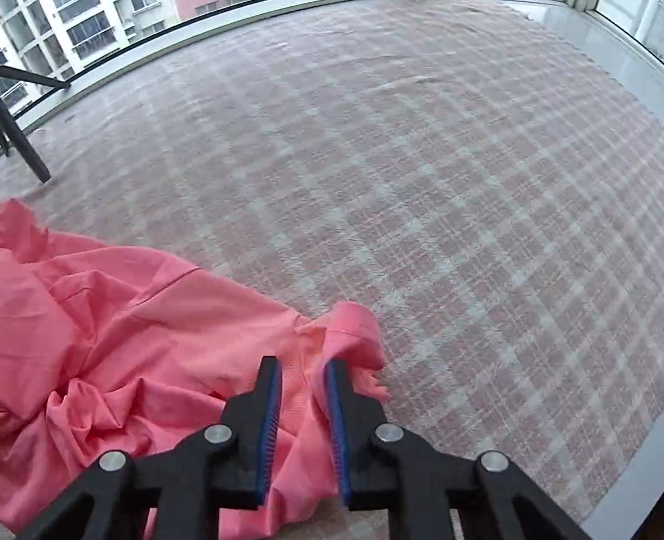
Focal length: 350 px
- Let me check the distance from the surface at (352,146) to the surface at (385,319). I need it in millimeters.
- 160mm
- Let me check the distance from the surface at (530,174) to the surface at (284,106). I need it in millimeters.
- 253mm
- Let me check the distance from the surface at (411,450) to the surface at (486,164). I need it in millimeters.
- 290mm
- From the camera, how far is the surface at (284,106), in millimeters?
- Somewhere near 324mm.
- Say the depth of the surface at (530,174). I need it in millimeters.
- About 291mm.
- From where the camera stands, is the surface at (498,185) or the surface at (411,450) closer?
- The surface at (411,450) is in front.
